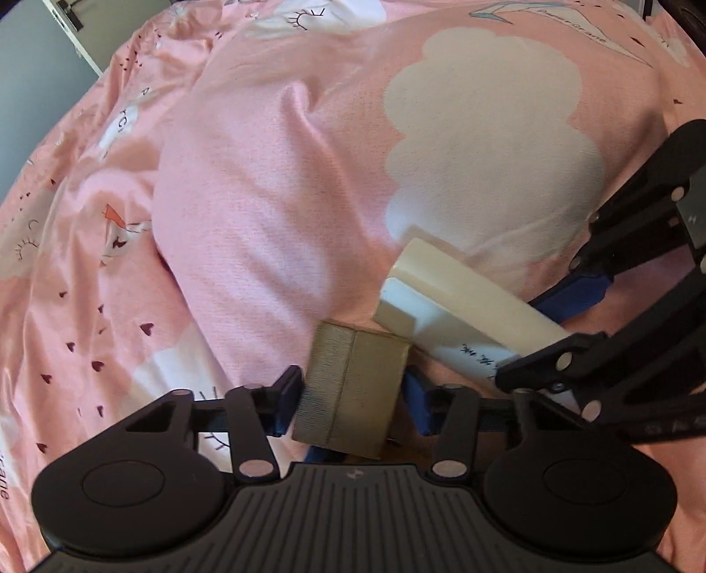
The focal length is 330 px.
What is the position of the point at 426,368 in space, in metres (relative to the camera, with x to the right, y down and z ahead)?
(0.035, 0.036, 0.156)

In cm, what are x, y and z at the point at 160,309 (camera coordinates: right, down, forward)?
(-14.5, 1.0, 21.7)

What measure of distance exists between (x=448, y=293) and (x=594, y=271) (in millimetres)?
65

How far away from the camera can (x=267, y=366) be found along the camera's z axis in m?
0.179

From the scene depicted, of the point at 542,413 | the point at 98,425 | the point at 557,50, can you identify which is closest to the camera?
the point at 542,413

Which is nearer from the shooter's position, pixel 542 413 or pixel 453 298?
pixel 542 413

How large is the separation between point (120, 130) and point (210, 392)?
458mm

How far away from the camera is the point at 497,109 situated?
0.382 feet

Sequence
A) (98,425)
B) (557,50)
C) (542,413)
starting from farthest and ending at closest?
(98,425) > (557,50) > (542,413)

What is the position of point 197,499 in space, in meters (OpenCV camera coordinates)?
(-0.029, 0.037, 0.047)

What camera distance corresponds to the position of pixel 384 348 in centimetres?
13.6

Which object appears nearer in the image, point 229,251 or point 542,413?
point 542,413

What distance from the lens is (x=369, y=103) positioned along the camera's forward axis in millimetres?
137

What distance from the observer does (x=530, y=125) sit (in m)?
0.112

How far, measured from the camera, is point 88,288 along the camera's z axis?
10.16 inches

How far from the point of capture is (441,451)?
67 mm

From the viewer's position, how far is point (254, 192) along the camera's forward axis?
156 millimetres

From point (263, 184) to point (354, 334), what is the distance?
0.287 ft

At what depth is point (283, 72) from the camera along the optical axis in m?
0.176

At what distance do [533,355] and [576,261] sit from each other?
0.049m

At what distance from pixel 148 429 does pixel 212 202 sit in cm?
13.0

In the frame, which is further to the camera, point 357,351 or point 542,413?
point 357,351

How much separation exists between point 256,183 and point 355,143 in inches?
2.13
